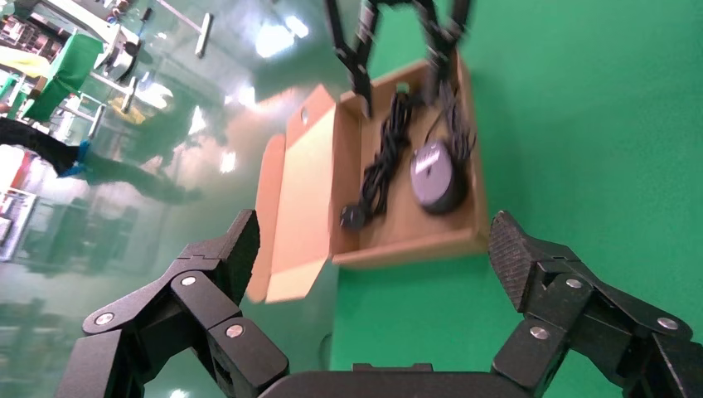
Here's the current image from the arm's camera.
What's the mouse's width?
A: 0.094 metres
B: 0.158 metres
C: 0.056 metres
C
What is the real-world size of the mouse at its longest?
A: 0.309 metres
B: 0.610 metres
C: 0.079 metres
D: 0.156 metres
C
